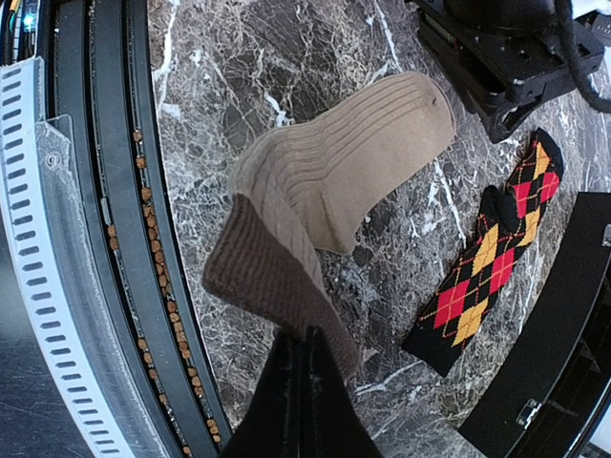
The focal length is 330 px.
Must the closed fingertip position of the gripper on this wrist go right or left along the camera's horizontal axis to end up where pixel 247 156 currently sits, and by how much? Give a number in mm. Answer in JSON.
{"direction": "left", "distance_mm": 33}

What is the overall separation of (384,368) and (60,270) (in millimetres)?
258

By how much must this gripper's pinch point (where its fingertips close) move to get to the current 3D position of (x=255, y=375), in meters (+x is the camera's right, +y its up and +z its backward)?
(-0.031, -0.055, -0.127)

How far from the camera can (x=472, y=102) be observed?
146mm

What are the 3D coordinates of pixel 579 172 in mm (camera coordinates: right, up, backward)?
(405, 81, -343)

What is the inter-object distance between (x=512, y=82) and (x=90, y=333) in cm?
27.9

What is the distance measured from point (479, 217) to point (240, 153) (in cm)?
22.4

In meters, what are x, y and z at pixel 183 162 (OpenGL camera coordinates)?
(-0.076, 0.044, -0.208)

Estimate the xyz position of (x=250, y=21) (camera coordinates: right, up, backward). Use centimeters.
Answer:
(-3.5, 15.5, -21.0)

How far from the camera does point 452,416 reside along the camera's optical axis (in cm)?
27.1

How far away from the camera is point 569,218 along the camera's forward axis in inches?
13.16

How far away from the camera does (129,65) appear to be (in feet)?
0.627

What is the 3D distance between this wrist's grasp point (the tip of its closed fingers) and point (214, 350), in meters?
0.137

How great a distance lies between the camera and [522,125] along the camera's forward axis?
0.299 metres

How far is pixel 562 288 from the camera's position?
301 millimetres

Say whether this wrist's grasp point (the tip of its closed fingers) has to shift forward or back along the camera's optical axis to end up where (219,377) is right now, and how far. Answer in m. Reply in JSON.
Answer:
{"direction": "forward", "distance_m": 0.121}

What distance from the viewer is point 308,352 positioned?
0.075 meters

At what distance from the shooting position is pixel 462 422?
0.274 metres

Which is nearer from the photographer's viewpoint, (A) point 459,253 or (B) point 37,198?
(B) point 37,198

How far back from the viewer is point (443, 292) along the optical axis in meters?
0.263

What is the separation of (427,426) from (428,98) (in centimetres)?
30.6

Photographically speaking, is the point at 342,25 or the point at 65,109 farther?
the point at 342,25

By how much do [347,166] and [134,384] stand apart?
0.723 feet

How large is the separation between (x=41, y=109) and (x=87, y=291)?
135 mm

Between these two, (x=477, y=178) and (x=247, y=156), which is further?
(x=477, y=178)
